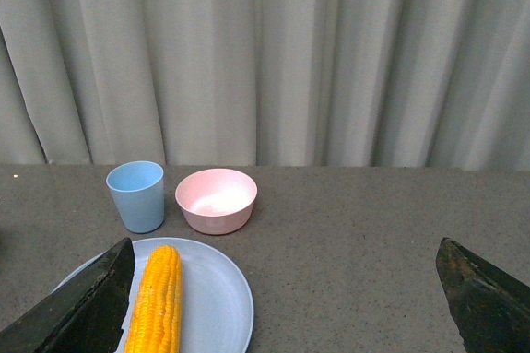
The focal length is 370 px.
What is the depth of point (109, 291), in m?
0.082
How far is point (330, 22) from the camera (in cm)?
59.5
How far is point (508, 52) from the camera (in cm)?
57.1
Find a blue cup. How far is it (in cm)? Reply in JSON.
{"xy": [140, 216], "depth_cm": 50.7}
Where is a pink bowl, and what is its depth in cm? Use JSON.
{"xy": [216, 197], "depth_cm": 59.1}
